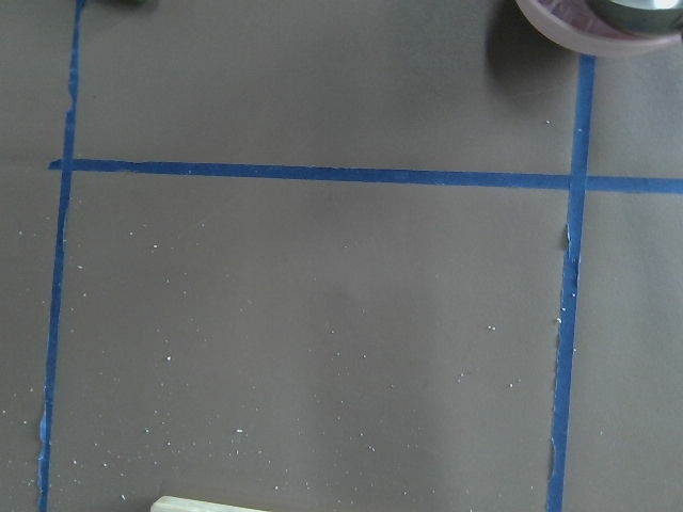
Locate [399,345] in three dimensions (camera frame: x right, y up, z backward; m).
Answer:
(0.041, -0.066, -0.360)

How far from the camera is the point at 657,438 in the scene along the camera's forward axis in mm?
326

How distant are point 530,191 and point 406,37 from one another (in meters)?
0.143

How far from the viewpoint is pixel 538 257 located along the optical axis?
1.120 ft

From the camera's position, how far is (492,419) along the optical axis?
1.138 feet

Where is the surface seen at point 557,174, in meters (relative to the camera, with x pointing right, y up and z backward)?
(0.148, 0.055, -0.339)

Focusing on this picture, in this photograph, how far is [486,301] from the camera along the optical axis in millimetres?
348

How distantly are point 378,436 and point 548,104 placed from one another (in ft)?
0.871

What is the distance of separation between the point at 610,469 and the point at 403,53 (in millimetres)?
323

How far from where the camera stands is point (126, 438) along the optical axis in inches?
15.84

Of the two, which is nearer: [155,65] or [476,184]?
[476,184]

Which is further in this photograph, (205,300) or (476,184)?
(205,300)

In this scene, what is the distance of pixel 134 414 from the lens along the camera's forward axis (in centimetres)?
40.1

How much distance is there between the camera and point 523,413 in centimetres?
34.3

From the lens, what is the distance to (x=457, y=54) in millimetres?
353

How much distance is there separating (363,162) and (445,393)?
0.178 meters

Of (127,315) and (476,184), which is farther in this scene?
(127,315)

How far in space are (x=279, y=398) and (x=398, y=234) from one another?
155 millimetres

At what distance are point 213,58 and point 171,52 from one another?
0.123 feet

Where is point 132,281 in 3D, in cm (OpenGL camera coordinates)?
(-17.1, -2.2, -40.2)

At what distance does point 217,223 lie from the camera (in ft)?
1.273
